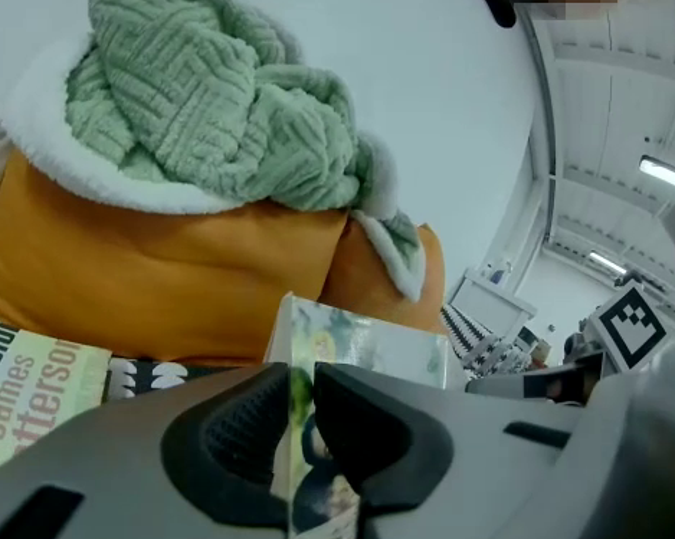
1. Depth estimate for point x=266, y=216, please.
24.8 centimetres.
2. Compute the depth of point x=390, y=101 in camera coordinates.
54.0 centimetres.
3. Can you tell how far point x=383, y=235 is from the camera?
41.1 centimetres.
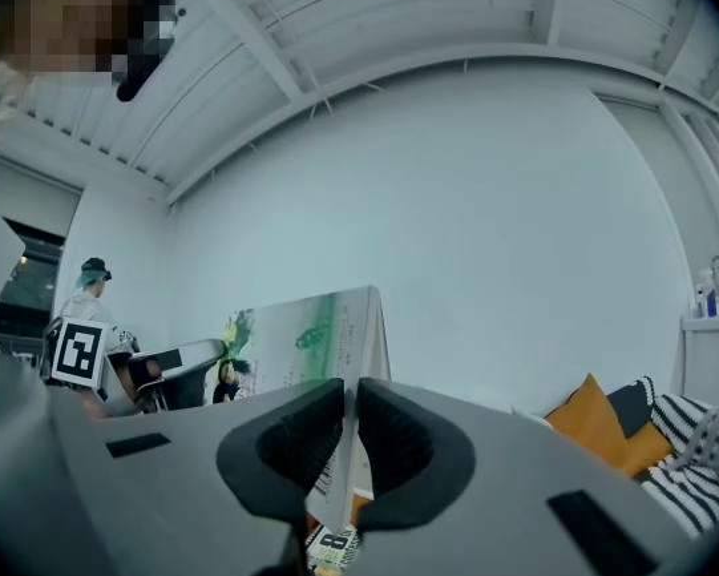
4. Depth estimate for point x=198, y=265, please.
138.5 centimetres.
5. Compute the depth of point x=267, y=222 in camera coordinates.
117.1 centimetres.
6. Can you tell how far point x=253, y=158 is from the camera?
137.9 centimetres.
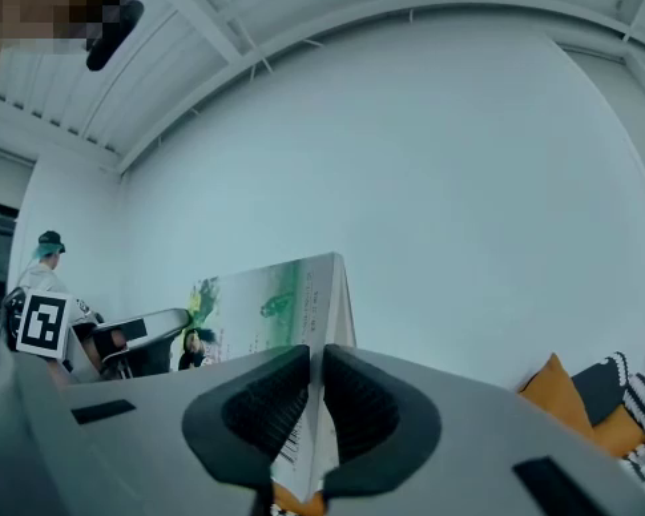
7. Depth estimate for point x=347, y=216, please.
75.7 centimetres.
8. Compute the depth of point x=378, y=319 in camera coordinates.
66.8 centimetres.
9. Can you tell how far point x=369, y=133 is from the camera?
77.1 centimetres.
